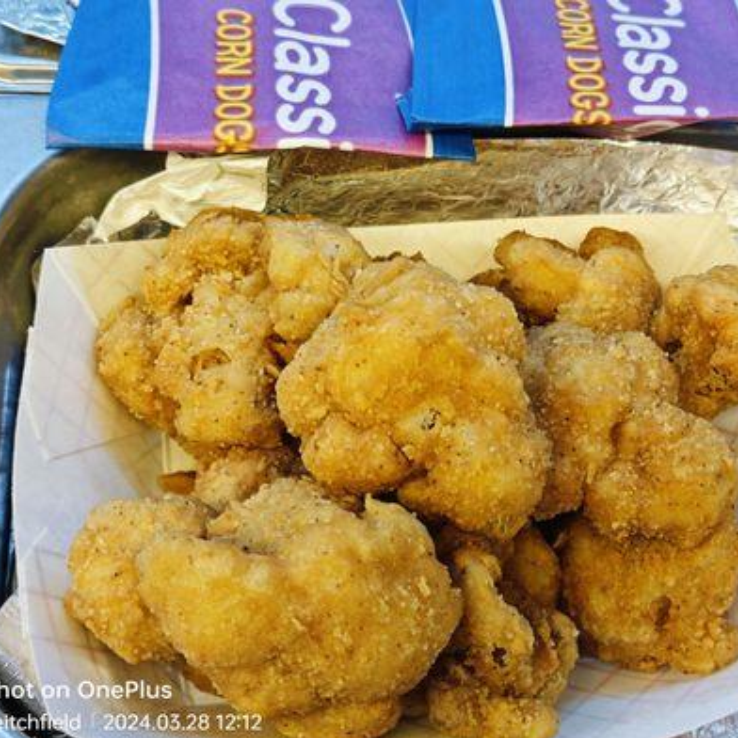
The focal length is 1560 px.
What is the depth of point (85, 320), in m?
0.301
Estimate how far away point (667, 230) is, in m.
0.334
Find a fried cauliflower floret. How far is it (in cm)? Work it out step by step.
Pixel: (304, 603)
Opposite edges: (142, 584), (454, 625)
Span in the image = √((454 - 142)² + (625 - 584)²) = 315 px
True span ≈ 4.9 cm
Distance = focal length × true span / span in the image = 1560 × 4.9 / 315 = 24.3 cm
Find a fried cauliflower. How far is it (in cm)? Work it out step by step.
Pixel: (420, 400)
Opposite edges: (336, 309), (528, 516)
Span in the image = √((528 - 336)² + (516 - 309)²) = 282 px
True span ≈ 4.7 cm
Distance = focal length × true span / span in the image = 1560 × 4.7 / 282 = 26.0 cm
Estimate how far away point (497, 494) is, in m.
0.257
